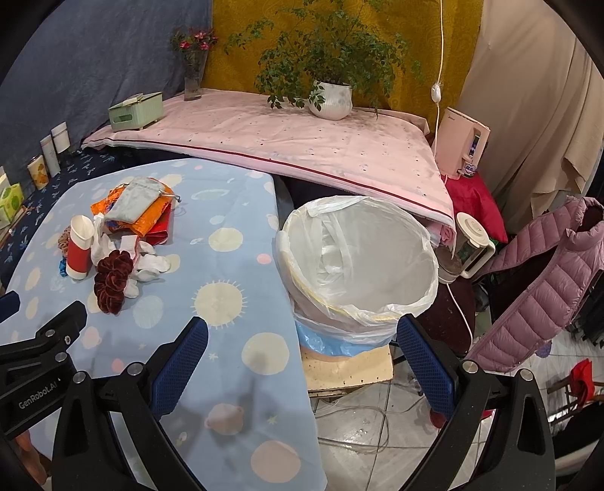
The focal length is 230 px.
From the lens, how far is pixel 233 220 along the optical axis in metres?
0.366

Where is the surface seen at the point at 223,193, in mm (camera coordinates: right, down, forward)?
(-150, -113, 413)

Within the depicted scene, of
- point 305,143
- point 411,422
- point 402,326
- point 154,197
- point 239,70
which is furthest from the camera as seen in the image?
point 239,70

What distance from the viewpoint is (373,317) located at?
0.255 meters

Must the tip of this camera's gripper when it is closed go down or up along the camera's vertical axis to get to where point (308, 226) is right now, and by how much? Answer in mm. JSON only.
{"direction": "up", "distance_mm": 84}

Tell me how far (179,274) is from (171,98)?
1261 mm

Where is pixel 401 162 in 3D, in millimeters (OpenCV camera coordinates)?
(259, -242, 550)

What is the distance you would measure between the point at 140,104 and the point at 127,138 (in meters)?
0.126

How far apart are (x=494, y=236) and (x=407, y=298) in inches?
22.95

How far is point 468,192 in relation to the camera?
25.53 inches

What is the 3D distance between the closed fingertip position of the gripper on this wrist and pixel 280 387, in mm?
129

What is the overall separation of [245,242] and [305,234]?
0.113m

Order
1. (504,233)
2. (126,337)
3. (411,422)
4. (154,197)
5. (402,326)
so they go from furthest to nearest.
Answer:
(411,422), (504,233), (154,197), (126,337), (402,326)

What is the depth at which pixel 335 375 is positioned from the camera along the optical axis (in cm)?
44.0

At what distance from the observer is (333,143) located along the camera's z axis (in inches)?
22.01

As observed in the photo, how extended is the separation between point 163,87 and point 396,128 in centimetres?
120.7

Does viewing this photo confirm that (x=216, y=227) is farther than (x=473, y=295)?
No

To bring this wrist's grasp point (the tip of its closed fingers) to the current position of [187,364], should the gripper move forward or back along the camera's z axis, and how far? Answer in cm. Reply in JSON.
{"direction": "back", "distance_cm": 4.6}

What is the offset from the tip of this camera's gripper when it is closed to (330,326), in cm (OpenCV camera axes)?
(3.1, 5.0, 14.1)

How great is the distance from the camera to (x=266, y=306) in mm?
270

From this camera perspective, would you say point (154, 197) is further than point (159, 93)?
No

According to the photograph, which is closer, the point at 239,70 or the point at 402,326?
the point at 402,326

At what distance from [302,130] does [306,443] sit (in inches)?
27.28

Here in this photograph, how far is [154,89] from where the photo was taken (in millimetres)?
820

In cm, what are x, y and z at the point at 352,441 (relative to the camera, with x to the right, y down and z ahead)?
(19.5, 74.9, 69.9)

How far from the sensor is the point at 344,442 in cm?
69.4

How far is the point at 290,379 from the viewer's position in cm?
21.7
